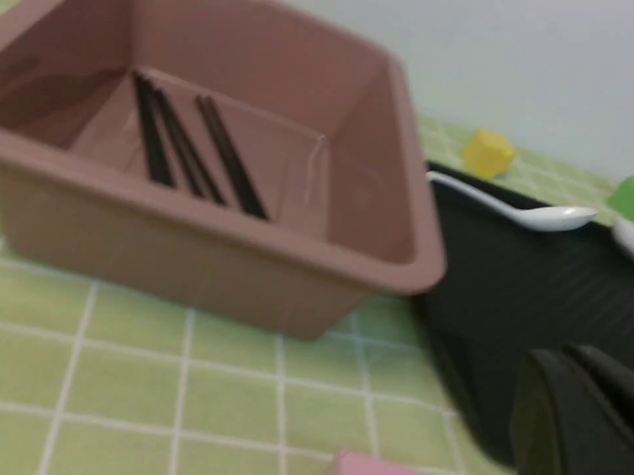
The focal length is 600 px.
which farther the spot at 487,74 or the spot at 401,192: The spot at 487,74.
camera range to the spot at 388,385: 33.7 cm.
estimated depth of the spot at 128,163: 38.6 cm.
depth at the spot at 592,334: 45.4 cm.
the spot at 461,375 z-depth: 34.7 cm.
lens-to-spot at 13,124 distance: 30.0 cm.
